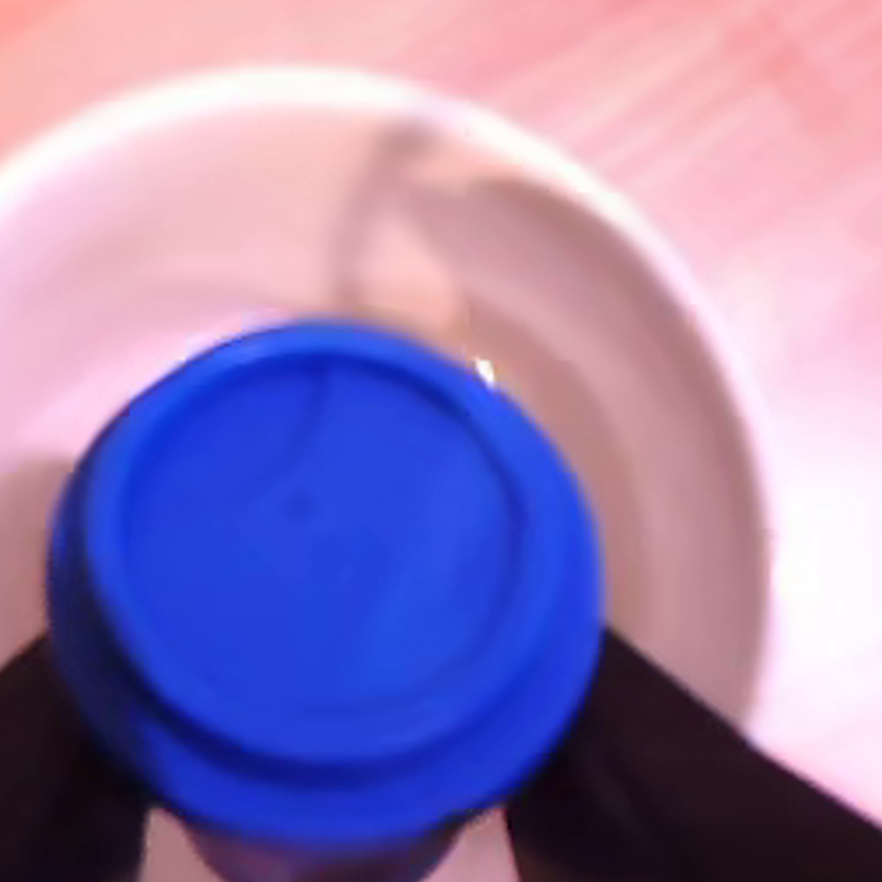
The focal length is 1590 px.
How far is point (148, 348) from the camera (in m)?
0.189
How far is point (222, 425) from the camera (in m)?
0.095
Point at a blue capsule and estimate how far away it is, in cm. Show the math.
Location: (327, 589)
Endpoints: (135, 776), (518, 407)
Size in pixels = √((518 − 135)² + (776 − 407)²) = 532 px
Real size ≈ 3.1 cm
Distance = focal length × real size / size in pixels = 1590 × 3.1 / 532 = 9.3 cm
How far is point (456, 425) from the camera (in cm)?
9.5
